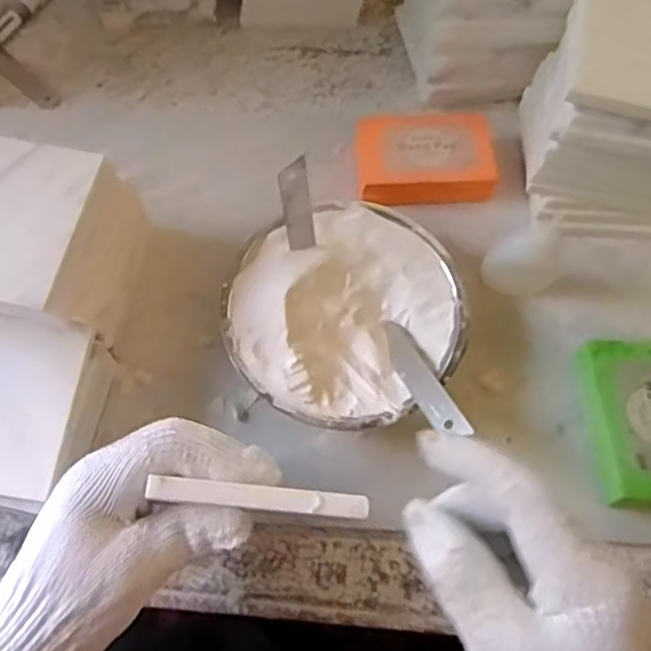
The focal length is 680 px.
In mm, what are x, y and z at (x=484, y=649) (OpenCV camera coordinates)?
(57, 119, 279)

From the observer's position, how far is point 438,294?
1.461ft

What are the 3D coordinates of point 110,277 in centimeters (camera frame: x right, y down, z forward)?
(-13.6, -3.2, 41.6)

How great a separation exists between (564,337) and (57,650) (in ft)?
1.146

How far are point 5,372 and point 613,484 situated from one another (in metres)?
0.357

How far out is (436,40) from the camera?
48.3cm

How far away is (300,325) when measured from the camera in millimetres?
425

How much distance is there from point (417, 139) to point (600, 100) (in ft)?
0.457

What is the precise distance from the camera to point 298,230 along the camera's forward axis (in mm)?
429

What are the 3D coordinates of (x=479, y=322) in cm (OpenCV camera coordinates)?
(10.0, -0.5, 47.4)

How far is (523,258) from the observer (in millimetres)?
433

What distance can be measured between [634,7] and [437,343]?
8.62 inches

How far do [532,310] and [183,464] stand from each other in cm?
27.1

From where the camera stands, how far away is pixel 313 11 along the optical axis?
1.829 feet

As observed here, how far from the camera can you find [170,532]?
0.320m

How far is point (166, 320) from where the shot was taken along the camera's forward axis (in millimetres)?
464

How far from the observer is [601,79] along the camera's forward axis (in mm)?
372
